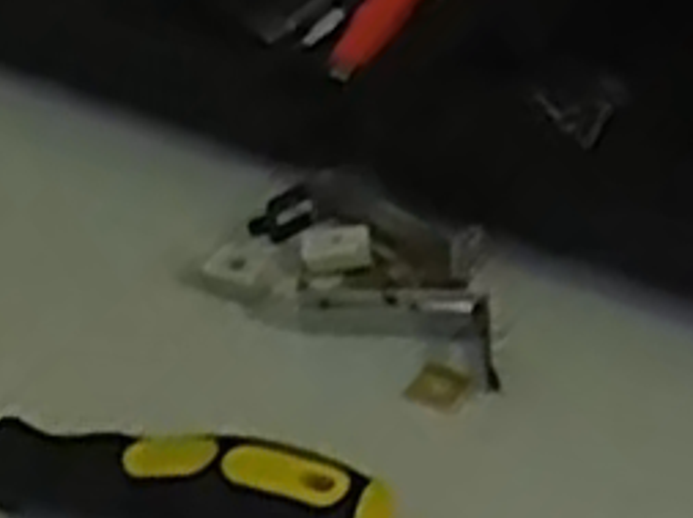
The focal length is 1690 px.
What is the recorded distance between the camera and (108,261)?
50.9cm

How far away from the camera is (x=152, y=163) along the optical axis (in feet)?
1.76

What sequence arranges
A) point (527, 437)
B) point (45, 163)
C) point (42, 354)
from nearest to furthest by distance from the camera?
point (527, 437) → point (42, 354) → point (45, 163)

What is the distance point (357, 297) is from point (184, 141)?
10.8cm

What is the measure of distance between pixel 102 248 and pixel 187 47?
86 millimetres

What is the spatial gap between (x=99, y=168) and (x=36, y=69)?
6.0cm

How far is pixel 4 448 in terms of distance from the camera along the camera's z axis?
420mm

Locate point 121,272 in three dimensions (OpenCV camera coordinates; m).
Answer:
(-0.067, 0.004, 0.505)

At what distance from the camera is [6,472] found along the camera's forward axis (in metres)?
0.42

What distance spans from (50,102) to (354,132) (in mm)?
115

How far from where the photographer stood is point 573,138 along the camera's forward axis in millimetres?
515

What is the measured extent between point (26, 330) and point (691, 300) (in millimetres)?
191

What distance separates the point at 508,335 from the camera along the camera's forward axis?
453mm

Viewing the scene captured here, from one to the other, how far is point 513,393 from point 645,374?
0.118ft

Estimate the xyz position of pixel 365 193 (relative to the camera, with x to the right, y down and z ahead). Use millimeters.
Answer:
(6, -20, 501)

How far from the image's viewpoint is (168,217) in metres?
0.51

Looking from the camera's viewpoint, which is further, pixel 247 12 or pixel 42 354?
pixel 247 12

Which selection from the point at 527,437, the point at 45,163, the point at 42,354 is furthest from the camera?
the point at 45,163

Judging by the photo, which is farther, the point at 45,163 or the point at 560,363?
the point at 45,163

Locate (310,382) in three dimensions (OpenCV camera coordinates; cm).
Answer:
(-0.9, 3.3, 45.2)

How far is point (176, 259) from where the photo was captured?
1.643 feet

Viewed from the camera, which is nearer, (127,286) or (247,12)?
(127,286)

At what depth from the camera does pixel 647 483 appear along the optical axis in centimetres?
43.0
